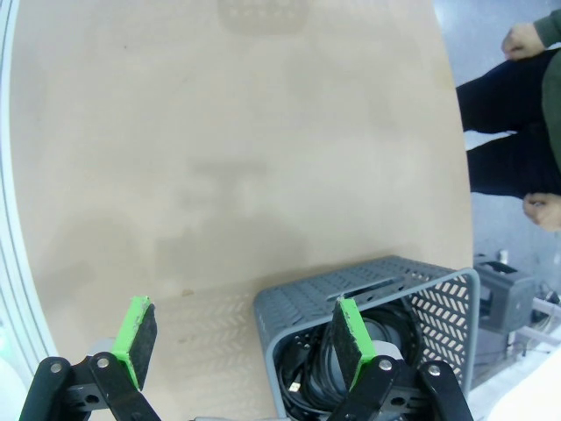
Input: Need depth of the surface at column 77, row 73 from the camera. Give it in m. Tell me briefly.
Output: About 0.279 m from the camera.
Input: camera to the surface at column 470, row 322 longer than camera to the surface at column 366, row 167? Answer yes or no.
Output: No
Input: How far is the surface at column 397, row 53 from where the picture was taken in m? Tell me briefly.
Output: Its depth is about 0.365 m.
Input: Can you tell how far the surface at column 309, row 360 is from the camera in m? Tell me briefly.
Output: Roughly 0.354 m.
